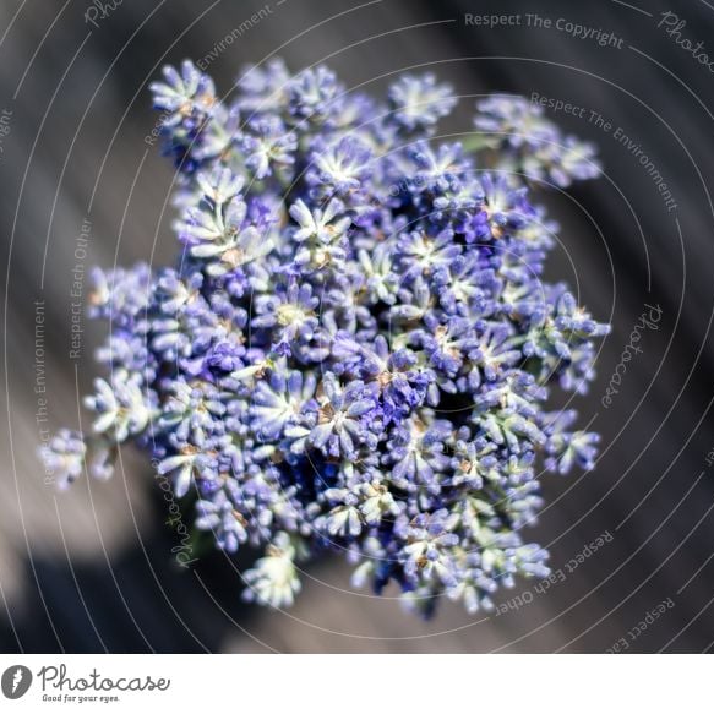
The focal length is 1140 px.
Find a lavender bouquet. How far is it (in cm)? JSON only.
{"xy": [350, 336], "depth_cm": 25.6}
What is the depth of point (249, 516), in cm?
27.0
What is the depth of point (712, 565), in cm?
31.7
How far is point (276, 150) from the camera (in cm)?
26.0
